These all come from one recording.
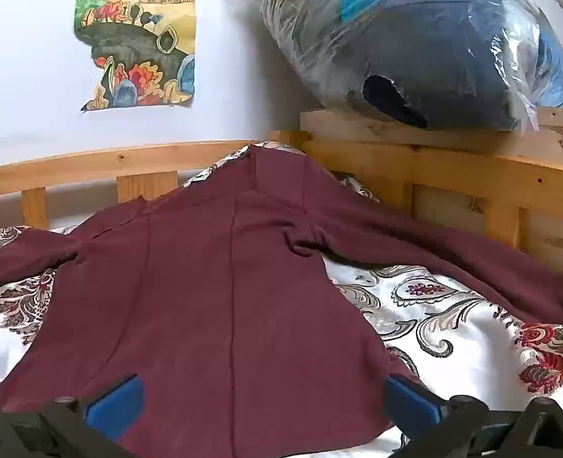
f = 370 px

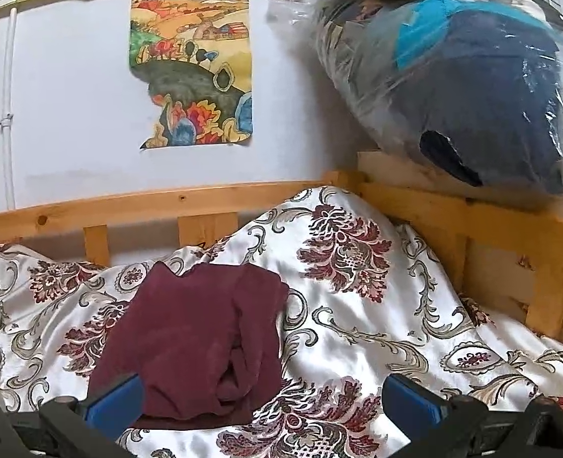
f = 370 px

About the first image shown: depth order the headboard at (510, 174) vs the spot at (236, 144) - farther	The spot at (236, 144)
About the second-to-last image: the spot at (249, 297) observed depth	15.5 in
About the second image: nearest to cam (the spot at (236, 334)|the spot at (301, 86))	The spot at (236, 334)
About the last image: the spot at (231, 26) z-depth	29.2 in
